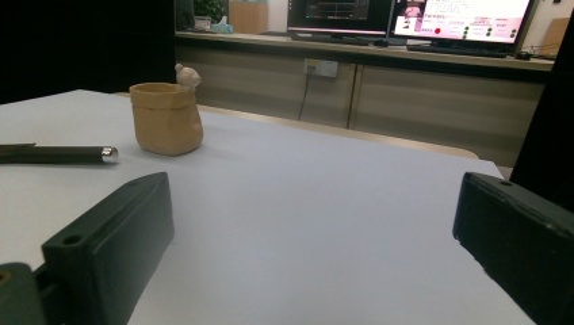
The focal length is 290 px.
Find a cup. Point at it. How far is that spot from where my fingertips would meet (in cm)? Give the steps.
Where the fingertips would meet: at (309, 184), depth: about 11.2 cm
Cup: at (164, 107), depth: about 34.0 cm
Forward = object depth - fingertip depth = 34.0 - 11.2 = 22.8 cm
Right of the fingertips: about -15.0 cm
Down from the fingertips: about -7.3 cm
Total distance = sqrt(forward^2 + right^2 + down^2) = sqrt(22.8^2 + (-15.0)^2 + (-7.3)^2) = 28.3 cm
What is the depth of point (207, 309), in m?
0.18
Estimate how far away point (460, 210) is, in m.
0.08
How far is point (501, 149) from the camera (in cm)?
136.4
